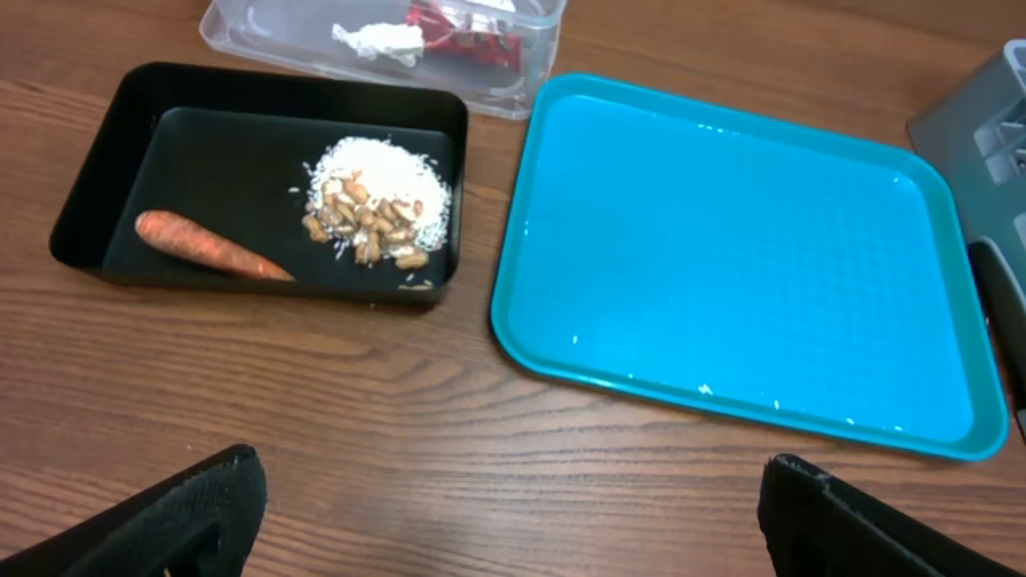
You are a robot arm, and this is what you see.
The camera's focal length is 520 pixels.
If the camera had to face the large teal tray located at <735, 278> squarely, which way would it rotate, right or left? Right.
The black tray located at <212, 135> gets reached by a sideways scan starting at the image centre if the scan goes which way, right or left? Left.
